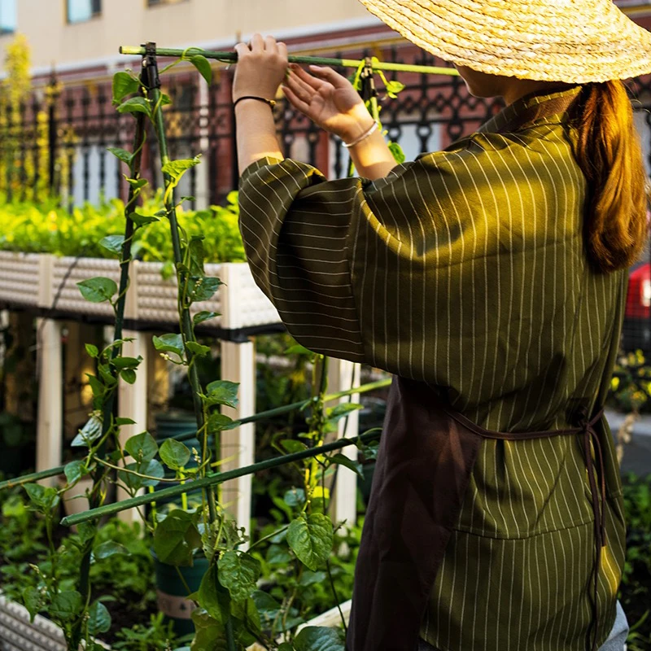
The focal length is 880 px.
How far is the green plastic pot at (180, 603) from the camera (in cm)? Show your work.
Opposite edges: (180, 566), (180, 637)
Physical span ~ 20.9 cm
Apparent span = 637 - 566 = 71 px
Depth = focal length * physical span / apparent span = 880 * 20.9 / 71 = 259.0 cm
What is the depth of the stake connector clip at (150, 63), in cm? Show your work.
Opposite edges: (146, 43), (151, 90)
Physical span ~ 8.1 cm
Apparent span = sqrt((151 - 146)**2 + (90 - 43)**2) = 47 px
Depth = focal length * physical span / apparent span = 880 * 8.1 / 47 = 151.7 cm
